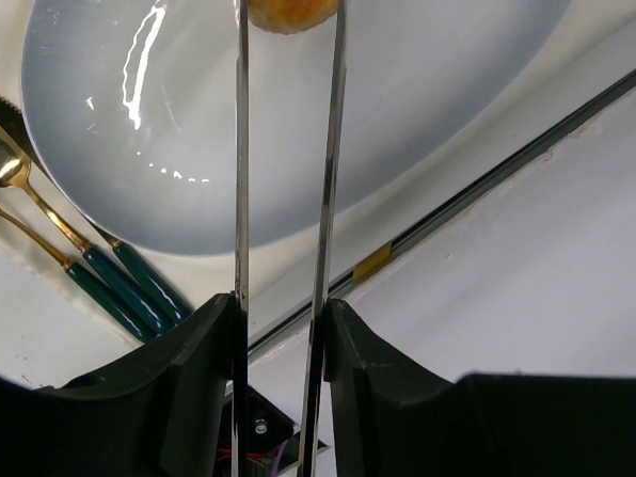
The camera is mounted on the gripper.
How far ahead, along the approach direction, is the cutlery at (3, 111) from the gripper fingers? Measure in millimetres. Leave out the unit.
129

Give the horizontal offset in the image from the fingertips to the cutlery at (3, 111). Measure in millimetres. Leave out the unit. Use signs: + is right.
-158

